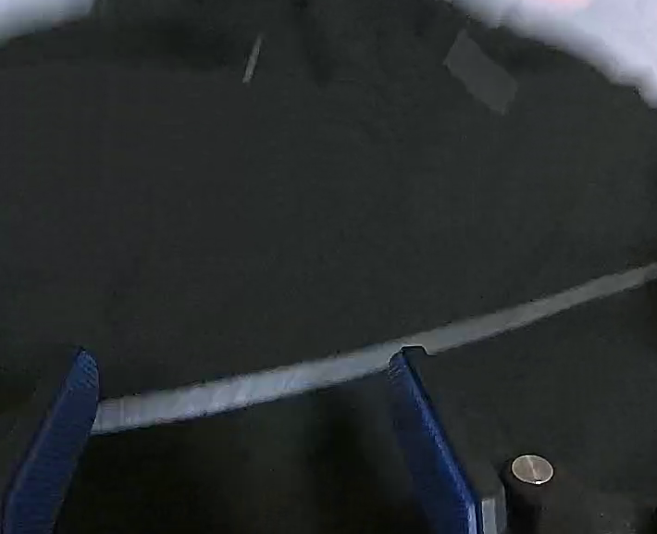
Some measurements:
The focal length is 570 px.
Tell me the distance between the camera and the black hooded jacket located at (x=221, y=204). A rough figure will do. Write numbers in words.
two hundred four millimetres
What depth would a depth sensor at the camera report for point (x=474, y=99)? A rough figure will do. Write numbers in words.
two hundred eighty-eight millimetres
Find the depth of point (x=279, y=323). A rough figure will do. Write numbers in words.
one hundred eighty-six millimetres
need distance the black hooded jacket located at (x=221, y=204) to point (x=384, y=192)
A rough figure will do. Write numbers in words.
sixty-nine millimetres
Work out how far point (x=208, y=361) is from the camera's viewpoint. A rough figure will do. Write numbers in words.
one hundred seventy-one millimetres
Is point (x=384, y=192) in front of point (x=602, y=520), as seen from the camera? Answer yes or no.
no
